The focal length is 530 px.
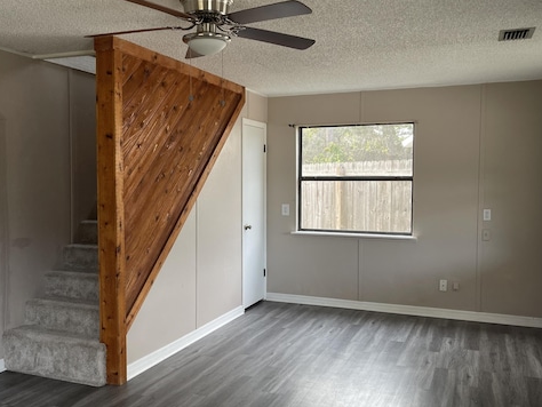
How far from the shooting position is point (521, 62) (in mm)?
4674

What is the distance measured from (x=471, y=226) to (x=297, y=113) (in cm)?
232

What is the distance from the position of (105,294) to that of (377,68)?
3052 millimetres

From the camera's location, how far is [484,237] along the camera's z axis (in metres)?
5.70

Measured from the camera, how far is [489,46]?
4.09 m

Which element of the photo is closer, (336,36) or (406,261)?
(336,36)

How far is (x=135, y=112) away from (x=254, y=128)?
2313 mm

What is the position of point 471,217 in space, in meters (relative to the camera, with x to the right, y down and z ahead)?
(2.11, 0.15, 5.75)

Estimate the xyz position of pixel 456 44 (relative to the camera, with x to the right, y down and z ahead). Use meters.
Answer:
(1.36, -1.17, 4.02)

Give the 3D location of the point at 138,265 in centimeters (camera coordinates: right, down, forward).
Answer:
(-104, 49, 415)

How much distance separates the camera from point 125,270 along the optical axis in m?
3.90

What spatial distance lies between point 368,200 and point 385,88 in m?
1.26

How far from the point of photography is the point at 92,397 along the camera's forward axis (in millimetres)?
3609

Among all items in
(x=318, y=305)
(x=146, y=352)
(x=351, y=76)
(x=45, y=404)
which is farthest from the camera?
(x=318, y=305)

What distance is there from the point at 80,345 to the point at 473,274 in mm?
4036

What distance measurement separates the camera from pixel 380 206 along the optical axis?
6.17 metres

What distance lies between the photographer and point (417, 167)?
5937 millimetres

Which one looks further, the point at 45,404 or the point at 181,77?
the point at 181,77

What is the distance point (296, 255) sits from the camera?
21.3ft

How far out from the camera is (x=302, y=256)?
21.2 feet

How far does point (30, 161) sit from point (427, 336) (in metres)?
3.93

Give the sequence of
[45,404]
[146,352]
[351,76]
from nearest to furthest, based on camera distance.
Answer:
[45,404]
[146,352]
[351,76]

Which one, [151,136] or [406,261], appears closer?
[151,136]
